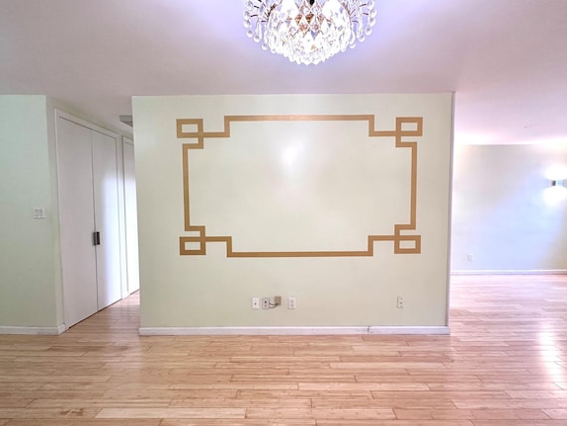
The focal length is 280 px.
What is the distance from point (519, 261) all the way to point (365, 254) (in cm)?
468

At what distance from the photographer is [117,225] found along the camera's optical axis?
4.26 metres

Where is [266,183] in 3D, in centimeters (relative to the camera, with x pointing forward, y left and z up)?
(306, 19, 32)

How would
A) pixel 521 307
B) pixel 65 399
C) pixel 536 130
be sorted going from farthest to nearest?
pixel 536 130 → pixel 521 307 → pixel 65 399

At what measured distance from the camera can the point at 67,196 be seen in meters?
3.32

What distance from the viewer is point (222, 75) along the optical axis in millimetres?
2572

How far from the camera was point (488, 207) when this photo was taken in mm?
5610

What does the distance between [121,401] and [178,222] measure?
5.44ft

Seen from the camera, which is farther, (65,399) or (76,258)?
(76,258)

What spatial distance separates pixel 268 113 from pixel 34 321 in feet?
11.4

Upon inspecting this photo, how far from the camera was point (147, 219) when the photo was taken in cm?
307

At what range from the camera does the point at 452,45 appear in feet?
6.87

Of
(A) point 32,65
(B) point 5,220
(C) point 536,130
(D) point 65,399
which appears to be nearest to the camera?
(D) point 65,399

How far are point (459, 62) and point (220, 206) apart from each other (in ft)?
8.33

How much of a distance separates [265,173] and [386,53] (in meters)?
1.54

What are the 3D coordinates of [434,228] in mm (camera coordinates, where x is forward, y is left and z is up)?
(3032, -1642, -177)

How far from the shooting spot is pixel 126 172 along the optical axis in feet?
14.8

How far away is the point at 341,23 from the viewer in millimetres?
1444

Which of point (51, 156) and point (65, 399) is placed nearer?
point (65, 399)

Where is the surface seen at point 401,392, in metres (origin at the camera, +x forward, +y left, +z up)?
(2.07, -0.90, -1.37)

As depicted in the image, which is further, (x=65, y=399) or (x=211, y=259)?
(x=211, y=259)

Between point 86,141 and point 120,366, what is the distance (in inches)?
110

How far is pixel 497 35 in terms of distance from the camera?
76.8 inches
